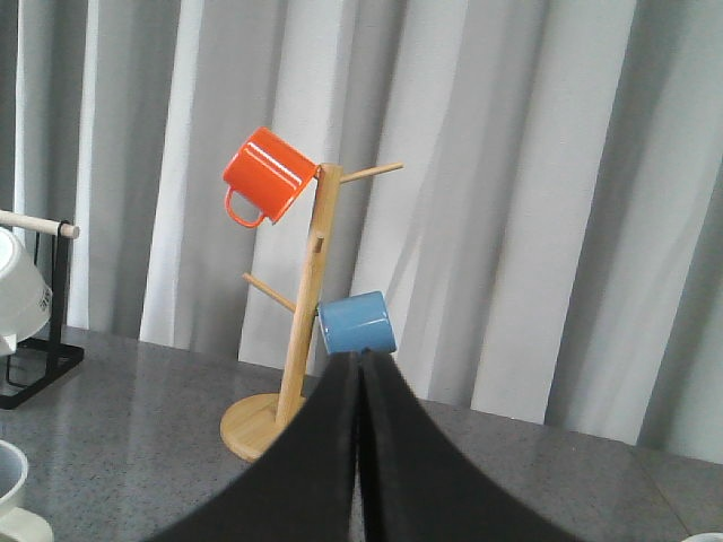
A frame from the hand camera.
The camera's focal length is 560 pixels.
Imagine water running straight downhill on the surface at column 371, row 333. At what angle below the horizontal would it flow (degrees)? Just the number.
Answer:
67
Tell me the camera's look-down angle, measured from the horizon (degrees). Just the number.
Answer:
14
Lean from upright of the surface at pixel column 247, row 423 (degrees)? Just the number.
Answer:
88
